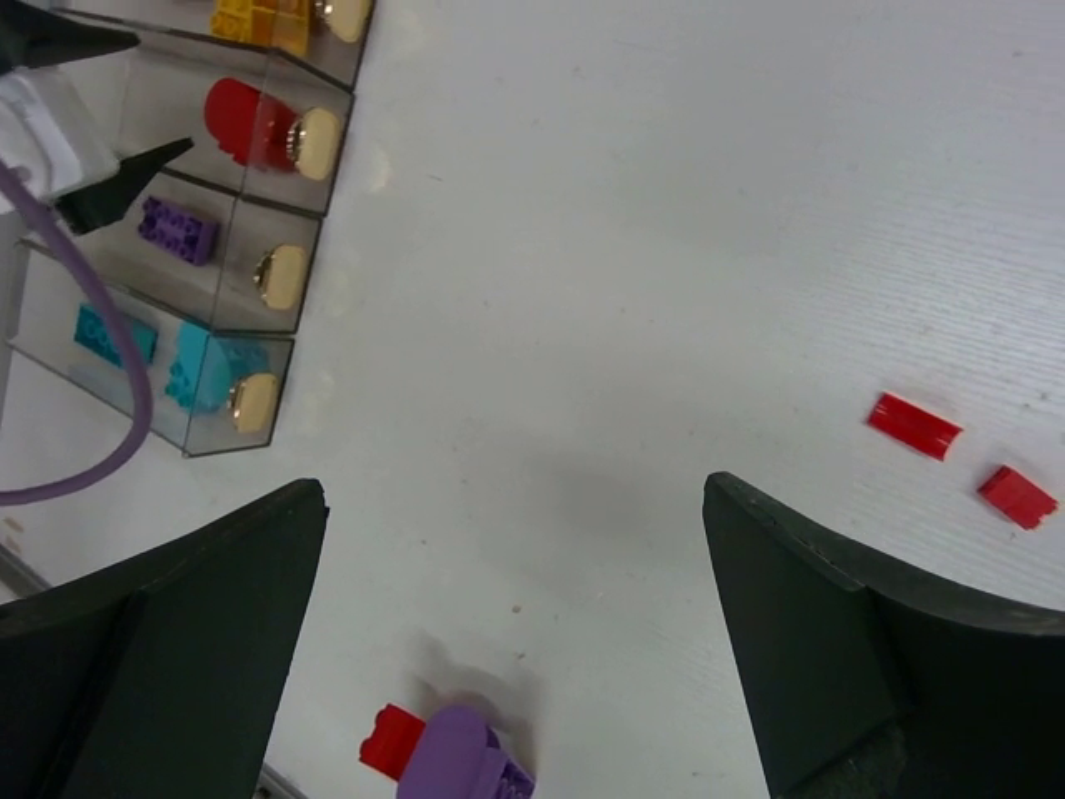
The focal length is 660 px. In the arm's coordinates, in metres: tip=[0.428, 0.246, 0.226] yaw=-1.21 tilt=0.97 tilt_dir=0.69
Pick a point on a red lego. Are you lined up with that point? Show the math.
Red lego: pixel (1010, 491)
Where the gripper would land if lowered straight down: (696, 447)
Error right in the picture ~ 0.130 m
Error up in the picture ~ -0.016 m
Picture right, in the arm's axes = (cos(yaw), sin(yaw)) = (cos(-1.21), sin(-1.21)) = (0.353, -0.936)
Picture up, in the arm's axes = (-sin(yaw), cos(yaw)) = (0.936, 0.353)
Move = error right * picture right + error up * picture up = 0.130 * (0.353, -0.936) + (-0.016) * (0.936, 0.353) = (0.031, -0.127) m
Target = tip + move = (0.428, 0.246) + (0.031, -0.127) = (0.459, 0.119) m
Distance to move = sqrt(0.031**2 + (-0.127)**2) = 0.131 m
Lined up (within 0.02 m)? 0.131 >= 0.02, so no
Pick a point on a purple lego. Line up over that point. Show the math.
Purple lego: pixel (172, 228)
Where the gripper would land if lowered straight down: (696, 447)
Error right in the picture ~ -0.352 m
Error up in the picture ~ 0.149 m
Picture right, in the arm's axes = (cos(yaw), sin(yaw)) = (cos(-1.21), sin(-1.21)) = (0.353, -0.936)
Picture up, in the arm's axes = (-sin(yaw), cos(yaw)) = (0.936, 0.353)
Move = error right * picture right + error up * picture up = -0.352 * (0.353, -0.936) + 0.149 * (0.936, 0.353) = (0.015, 0.382) m
Target = tip + move = (0.428, 0.246) + (0.015, 0.382) = (0.443, 0.628) m
Distance to move = sqrt(0.015**2 + 0.382**2) = 0.382 m
Lined up already (within 0.02 m)? 0.382 >= 0.02, so no
